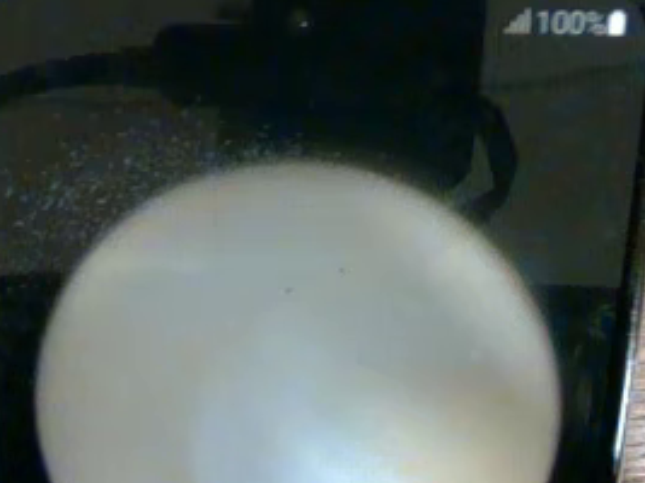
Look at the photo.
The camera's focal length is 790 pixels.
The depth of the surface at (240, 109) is 3 inches.
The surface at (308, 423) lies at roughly 3 inches from the camera.
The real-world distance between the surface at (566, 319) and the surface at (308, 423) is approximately 1 inch.
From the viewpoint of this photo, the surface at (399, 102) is 3 inches away.
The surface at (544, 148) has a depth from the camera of 3 inches.
